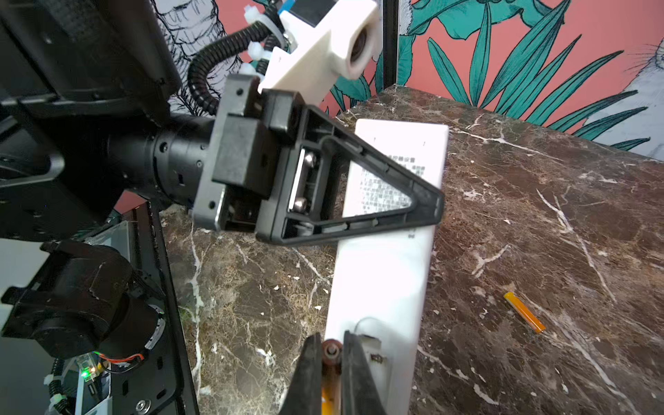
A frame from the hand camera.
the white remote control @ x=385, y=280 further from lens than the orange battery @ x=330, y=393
Yep
